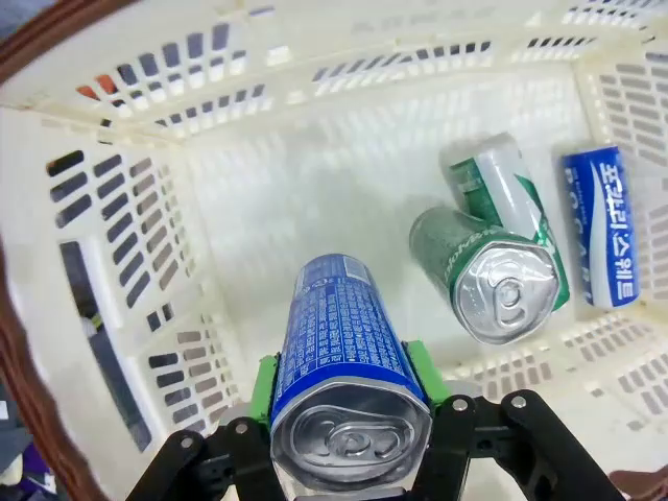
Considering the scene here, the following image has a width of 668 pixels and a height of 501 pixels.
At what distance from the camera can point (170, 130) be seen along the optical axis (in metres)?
0.24

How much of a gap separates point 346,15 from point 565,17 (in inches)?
5.29

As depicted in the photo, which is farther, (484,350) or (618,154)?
(484,350)

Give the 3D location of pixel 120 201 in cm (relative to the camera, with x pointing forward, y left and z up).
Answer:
(18.7, 12.0, 3.0)

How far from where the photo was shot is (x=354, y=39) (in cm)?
17.1

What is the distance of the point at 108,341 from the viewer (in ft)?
0.50

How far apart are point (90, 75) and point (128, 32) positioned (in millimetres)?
32

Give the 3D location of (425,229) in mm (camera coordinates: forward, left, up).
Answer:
(253, -62, 19)

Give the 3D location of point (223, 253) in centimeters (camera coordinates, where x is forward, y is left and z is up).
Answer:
(29.2, 8.8, 0.3)

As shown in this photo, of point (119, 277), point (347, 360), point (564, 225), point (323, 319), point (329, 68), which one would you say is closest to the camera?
point (347, 360)

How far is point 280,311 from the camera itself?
29.9 cm

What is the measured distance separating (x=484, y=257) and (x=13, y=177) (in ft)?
0.65

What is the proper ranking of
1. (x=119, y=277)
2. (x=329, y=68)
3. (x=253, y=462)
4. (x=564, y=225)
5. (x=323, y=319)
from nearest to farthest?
(x=253, y=462), (x=323, y=319), (x=119, y=277), (x=329, y=68), (x=564, y=225)

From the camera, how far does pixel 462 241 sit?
7.13 inches

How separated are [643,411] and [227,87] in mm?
311

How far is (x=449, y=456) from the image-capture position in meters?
0.09

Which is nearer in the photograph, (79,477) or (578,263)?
(79,477)

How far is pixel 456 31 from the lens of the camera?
0.18 metres

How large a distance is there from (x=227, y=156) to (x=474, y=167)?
0.602 feet

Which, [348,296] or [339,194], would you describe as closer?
[348,296]

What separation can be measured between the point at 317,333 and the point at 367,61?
16.9 centimetres

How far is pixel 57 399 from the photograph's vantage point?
0.351 feet

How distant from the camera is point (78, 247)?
14.5 centimetres
